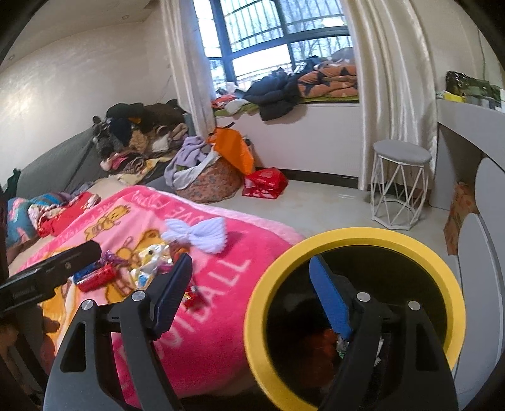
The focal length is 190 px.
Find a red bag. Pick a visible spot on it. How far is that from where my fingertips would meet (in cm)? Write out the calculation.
Where the fingertips would meet: pixel (252, 261), depth ≈ 12.9 cm
Red bag: pixel (265, 183), depth ≈ 148.7 cm
Ahead = object depth - fingertip depth = 148.7 - 12.9 = 135.8 cm
Right of the fingertips ≈ 10.9 cm
Down from the fingertips ≈ -21.9 cm
Distance = sqrt(ahead^2 + right^2 + down^2) = sqrt(135.8^2 + 10.9^2 + (-21.9)^2) = 138.0 cm
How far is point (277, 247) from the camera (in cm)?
30.3
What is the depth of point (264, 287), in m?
0.210
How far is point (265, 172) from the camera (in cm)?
157.1
